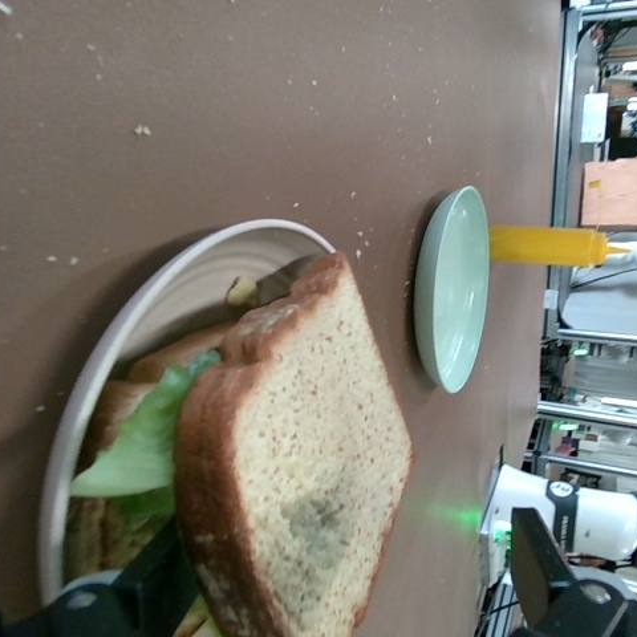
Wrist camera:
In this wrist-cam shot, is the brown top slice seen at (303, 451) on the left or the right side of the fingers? left
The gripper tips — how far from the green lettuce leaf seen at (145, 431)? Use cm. 7.0
